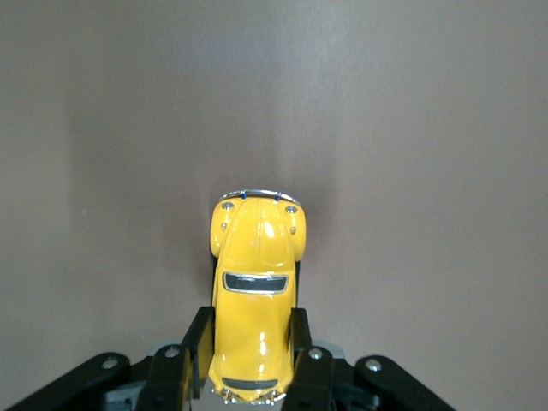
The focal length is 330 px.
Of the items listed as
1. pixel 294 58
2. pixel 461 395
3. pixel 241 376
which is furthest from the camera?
pixel 461 395

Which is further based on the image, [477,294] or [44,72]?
[477,294]

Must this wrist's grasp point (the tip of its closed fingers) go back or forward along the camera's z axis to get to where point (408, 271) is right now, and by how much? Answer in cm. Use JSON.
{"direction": "forward", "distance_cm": 2.0}

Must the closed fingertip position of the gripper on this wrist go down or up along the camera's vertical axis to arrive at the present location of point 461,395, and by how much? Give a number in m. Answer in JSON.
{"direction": "down", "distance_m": 0.051}

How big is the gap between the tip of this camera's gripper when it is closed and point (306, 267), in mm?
42

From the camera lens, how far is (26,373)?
0.178 meters

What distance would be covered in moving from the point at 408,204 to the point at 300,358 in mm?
107

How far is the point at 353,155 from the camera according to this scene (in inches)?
6.96

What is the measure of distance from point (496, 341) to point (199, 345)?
0.171 m

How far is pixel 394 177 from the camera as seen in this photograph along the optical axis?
17.9 centimetres

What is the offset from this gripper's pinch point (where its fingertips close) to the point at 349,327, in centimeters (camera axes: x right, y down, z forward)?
(5.2, 0.8, 2.1)

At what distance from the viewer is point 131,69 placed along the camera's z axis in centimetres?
16.8

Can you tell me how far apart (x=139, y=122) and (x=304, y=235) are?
102 millimetres

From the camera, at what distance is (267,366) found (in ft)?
0.485

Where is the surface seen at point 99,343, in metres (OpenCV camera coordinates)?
(-0.096, 0.075, 0.179)

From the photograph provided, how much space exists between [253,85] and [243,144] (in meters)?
0.031

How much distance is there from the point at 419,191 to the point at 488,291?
0.072 m

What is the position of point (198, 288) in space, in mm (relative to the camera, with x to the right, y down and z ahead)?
(-42, 44, 179)

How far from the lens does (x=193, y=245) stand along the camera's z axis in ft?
0.580

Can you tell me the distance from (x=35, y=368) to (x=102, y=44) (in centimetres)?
17.5

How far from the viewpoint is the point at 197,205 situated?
0.575 ft

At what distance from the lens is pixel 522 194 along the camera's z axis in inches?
7.20

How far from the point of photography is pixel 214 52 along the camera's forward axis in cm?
16.9

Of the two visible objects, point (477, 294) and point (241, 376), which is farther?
point (477, 294)

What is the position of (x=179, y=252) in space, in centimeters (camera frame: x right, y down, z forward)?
(-5.2, 2.4, 17.7)

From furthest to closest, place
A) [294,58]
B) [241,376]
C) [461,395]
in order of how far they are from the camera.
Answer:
[461,395]
[294,58]
[241,376]

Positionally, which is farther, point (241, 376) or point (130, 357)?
point (130, 357)
